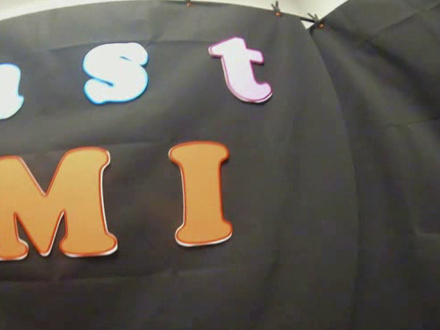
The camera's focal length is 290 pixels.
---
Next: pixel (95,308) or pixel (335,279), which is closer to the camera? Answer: Pixel (95,308).
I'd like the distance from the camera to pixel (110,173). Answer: 74 centimetres.
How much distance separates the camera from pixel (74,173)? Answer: 71 centimetres.
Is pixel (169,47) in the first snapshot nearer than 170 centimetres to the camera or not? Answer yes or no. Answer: Yes.
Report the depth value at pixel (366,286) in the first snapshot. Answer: 82 centimetres.
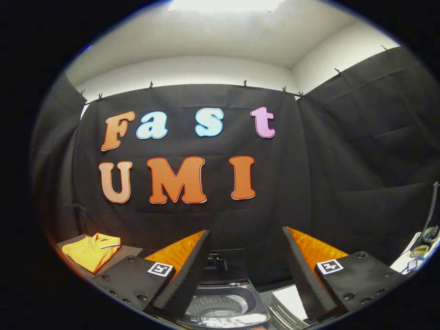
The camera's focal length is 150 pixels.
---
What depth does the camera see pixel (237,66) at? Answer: 155 centimetres.
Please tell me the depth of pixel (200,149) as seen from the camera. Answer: 97 centimetres.
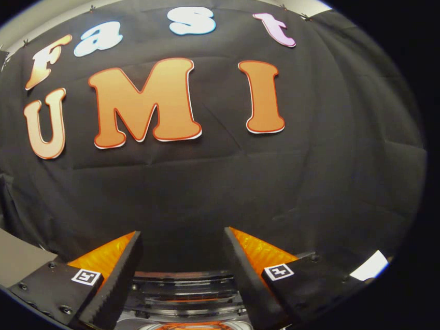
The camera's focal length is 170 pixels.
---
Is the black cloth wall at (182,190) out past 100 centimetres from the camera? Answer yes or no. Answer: No.
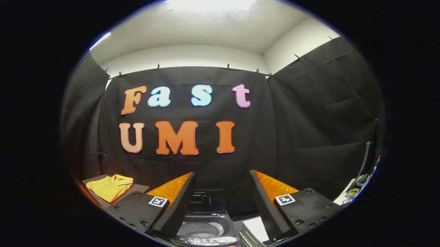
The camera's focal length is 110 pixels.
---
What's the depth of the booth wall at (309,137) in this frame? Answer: 74 centimetres.
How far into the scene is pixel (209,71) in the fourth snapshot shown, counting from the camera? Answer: 111 centimetres.
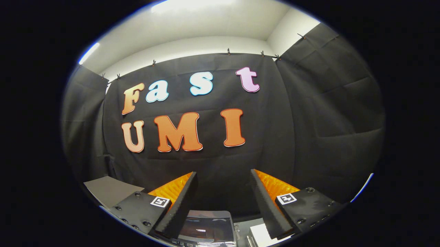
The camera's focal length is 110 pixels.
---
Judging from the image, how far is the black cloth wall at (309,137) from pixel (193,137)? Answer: 90 centimetres.
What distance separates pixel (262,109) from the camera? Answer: 89 centimetres.
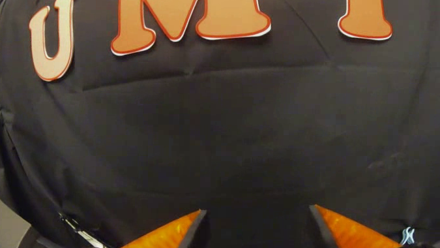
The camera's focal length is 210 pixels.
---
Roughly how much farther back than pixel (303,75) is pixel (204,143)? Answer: 9 centimetres.
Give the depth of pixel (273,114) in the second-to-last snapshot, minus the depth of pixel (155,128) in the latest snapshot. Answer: 38 centimetres.
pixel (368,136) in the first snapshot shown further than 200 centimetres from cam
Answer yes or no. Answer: No.
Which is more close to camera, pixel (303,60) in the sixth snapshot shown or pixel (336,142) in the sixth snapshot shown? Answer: Pixel (303,60) in the sixth snapshot shown.
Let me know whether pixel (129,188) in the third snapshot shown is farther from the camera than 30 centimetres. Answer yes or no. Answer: Yes.
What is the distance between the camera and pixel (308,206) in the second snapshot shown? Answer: 95 centimetres.
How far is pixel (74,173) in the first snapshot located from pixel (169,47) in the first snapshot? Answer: 58 centimetres.
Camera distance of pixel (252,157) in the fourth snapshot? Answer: 101 centimetres.
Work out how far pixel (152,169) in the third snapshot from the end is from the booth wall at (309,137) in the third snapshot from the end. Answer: 138 centimetres.
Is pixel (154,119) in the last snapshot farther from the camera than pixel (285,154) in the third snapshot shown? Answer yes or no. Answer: No.
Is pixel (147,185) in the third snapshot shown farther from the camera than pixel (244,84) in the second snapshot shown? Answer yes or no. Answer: No.
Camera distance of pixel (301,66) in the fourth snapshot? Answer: 78 centimetres.
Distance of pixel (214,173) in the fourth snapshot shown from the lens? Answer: 89 centimetres.
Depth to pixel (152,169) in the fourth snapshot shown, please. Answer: 77 centimetres.
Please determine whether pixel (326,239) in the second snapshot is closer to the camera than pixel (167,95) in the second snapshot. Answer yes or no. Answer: Yes.
